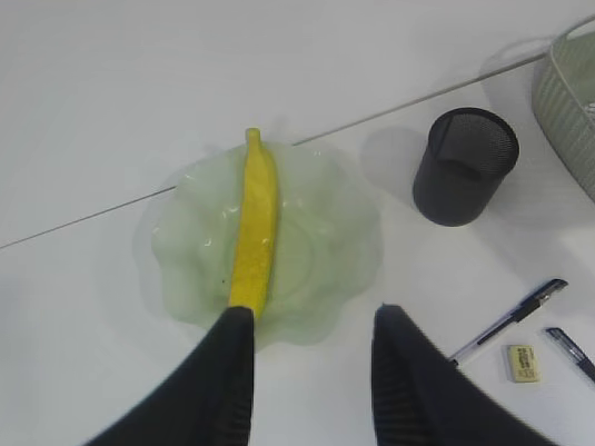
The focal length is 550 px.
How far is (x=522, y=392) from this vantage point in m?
0.520

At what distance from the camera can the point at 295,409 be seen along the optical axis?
0.519m

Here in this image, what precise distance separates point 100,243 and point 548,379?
47.0 centimetres

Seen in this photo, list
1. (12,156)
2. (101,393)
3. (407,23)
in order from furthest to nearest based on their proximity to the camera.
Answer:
(407,23) → (12,156) → (101,393)

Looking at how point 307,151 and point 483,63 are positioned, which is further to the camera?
point 483,63

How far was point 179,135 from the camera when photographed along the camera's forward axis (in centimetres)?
64.3

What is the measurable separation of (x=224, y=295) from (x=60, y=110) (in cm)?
31.3

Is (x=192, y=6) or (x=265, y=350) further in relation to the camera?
(x=192, y=6)

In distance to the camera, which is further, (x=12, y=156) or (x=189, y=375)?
(x=12, y=156)

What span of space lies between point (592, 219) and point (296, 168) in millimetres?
321

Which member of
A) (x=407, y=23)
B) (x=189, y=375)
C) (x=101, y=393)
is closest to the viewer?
(x=189, y=375)

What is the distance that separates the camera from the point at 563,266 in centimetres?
56.7

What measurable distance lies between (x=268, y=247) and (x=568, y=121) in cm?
33.5

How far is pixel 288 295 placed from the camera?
1.837 ft

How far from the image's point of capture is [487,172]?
1.802 feet

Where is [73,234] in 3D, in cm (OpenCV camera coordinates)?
(-24.1, 1.2, 59.6)

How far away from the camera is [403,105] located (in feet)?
2.144

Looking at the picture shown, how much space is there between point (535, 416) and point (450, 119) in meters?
0.288

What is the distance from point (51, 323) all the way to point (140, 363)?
10.2 centimetres

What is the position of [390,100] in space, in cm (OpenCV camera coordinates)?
(11.3, -14.8, 65.6)

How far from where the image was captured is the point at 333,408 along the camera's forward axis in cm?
51.9

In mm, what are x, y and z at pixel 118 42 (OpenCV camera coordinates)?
(-230, -232, 701)

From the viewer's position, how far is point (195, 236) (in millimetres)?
564
